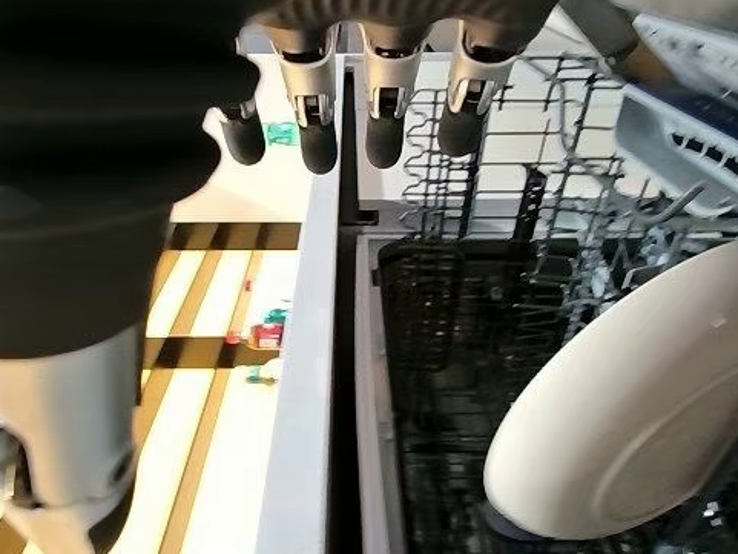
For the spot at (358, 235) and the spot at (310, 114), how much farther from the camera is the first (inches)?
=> roughly 14.0 inches
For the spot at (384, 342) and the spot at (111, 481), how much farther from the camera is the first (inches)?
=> roughly 12.5 inches
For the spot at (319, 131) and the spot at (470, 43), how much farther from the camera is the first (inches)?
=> roughly 2.3 inches
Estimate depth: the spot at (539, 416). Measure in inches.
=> roughly 6.9 inches
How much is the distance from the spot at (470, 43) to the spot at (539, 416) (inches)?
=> roughly 4.9 inches
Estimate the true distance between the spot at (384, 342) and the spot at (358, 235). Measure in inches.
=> roughly 6.6 inches
